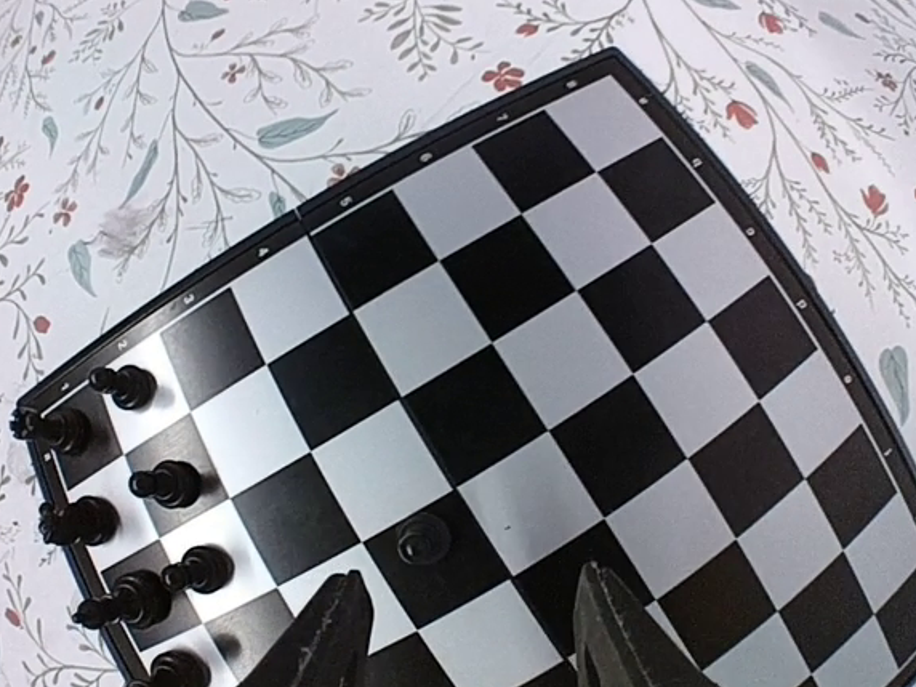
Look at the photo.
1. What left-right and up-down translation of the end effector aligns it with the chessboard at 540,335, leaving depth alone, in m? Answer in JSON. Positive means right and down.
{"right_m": 0.023, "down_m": -0.011}
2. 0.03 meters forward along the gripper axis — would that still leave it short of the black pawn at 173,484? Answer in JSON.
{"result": true}
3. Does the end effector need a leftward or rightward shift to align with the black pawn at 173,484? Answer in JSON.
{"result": "left"}
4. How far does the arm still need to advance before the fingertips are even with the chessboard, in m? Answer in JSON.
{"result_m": 0.085}
